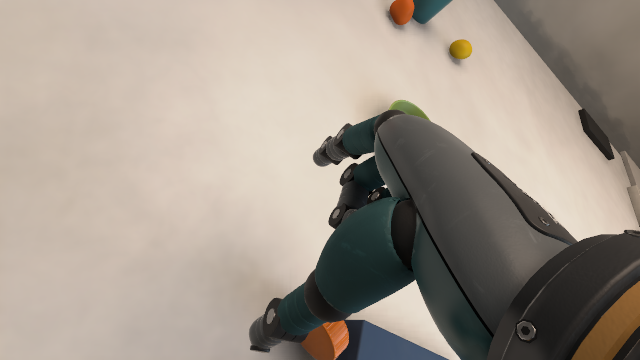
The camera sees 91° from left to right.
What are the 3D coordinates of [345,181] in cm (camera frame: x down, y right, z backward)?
(0.1, 1.5, -18.6)

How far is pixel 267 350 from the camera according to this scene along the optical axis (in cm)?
15.6

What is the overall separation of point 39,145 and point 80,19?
11.7 centimetres

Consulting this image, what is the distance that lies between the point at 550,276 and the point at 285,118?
12.30 inches

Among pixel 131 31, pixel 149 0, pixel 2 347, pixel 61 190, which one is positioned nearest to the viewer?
pixel 2 347

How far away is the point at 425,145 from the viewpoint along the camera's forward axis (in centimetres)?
10.8

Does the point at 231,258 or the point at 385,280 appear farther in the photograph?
the point at 231,258

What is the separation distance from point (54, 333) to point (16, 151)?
0.119 meters

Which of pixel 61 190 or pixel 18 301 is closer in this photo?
pixel 18 301

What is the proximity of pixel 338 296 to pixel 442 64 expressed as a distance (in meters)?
0.638

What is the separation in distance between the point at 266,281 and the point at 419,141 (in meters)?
0.210

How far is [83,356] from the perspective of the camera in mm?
194

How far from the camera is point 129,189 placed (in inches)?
9.41

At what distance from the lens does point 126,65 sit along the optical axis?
269 mm

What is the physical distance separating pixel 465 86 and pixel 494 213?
2.206ft

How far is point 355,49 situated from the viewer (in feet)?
1.561

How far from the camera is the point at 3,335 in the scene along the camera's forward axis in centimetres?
17.8

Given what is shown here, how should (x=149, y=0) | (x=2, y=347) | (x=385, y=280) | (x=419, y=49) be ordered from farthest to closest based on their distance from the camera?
(x=419, y=49) → (x=149, y=0) → (x=2, y=347) → (x=385, y=280)

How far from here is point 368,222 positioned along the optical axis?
10.1 cm

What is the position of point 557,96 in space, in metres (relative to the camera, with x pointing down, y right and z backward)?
(-0.287, 0.815, -1.087)

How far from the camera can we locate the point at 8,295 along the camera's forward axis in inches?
7.26

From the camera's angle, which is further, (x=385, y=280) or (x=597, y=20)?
(x=597, y=20)

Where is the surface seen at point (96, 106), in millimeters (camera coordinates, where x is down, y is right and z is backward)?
(-57, -173, -245)
